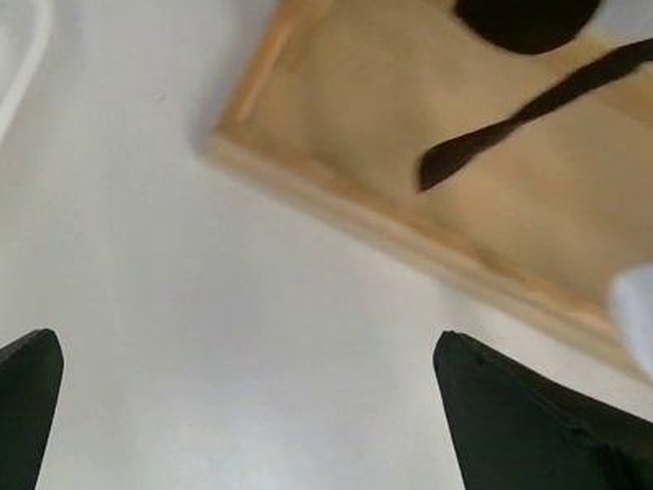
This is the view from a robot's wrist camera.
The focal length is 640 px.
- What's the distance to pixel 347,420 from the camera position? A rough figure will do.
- about 0.44m
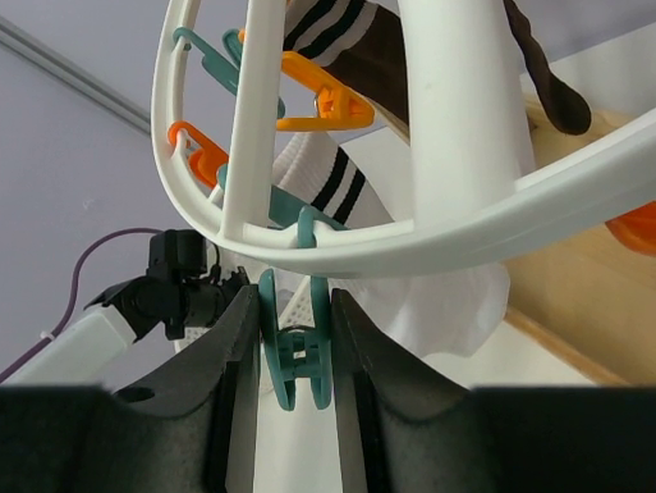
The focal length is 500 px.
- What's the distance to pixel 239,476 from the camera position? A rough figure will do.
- about 0.09m
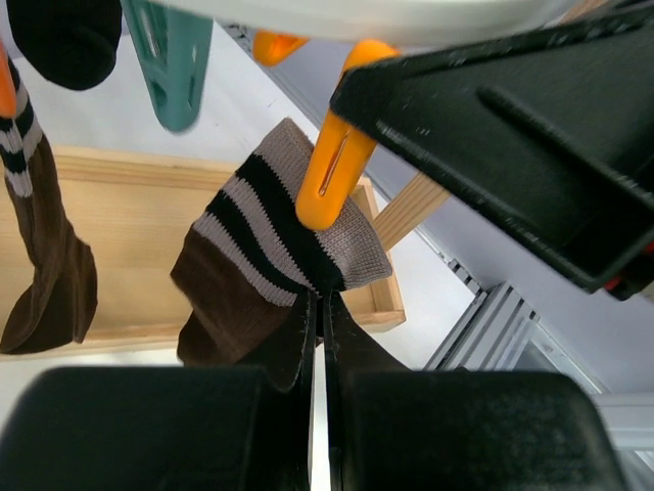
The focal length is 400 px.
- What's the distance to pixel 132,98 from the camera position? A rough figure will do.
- about 0.59m
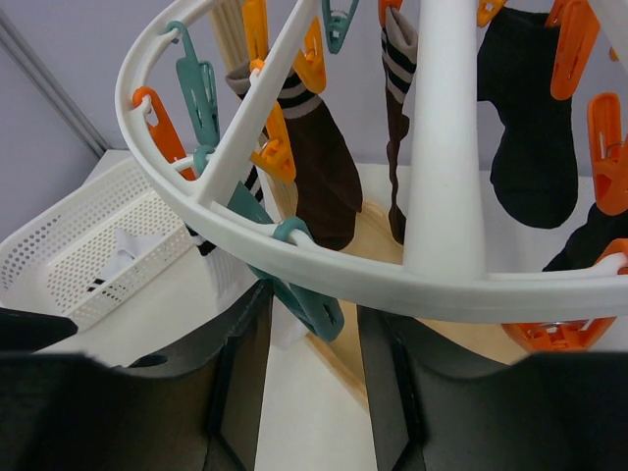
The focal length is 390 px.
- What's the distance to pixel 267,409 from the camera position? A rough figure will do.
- about 0.53m
